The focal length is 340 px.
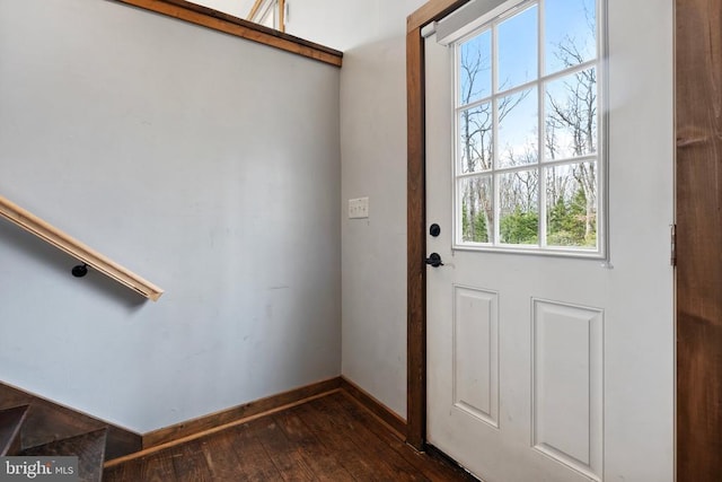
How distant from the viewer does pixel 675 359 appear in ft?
2.80

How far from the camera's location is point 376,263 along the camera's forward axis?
1.84 meters

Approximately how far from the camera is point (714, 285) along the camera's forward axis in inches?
30.5

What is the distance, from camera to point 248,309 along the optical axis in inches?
71.7

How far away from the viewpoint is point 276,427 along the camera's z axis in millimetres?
1736

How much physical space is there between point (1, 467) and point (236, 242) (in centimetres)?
111

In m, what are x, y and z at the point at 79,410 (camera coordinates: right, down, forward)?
(-1.16, 0.70, 1.42)

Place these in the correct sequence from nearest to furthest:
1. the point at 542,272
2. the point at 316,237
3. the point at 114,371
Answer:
the point at 542,272
the point at 114,371
the point at 316,237

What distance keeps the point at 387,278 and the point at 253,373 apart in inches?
34.7

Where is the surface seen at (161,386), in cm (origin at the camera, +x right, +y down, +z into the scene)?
(-93, 68, 160)

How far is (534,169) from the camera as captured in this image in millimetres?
1156

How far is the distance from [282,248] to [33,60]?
126cm

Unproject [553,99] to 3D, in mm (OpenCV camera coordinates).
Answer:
(618, -453, 1107)

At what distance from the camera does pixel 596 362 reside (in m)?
1.01

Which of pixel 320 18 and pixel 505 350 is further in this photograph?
pixel 320 18

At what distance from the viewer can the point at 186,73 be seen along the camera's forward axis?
5.34ft

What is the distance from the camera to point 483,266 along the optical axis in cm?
131

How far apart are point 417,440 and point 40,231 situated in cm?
173

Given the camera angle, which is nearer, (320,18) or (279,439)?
(279,439)

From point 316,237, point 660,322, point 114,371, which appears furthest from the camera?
point 316,237

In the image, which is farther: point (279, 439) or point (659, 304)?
point (279, 439)

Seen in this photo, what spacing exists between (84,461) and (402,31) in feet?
7.32

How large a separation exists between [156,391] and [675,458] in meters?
1.88
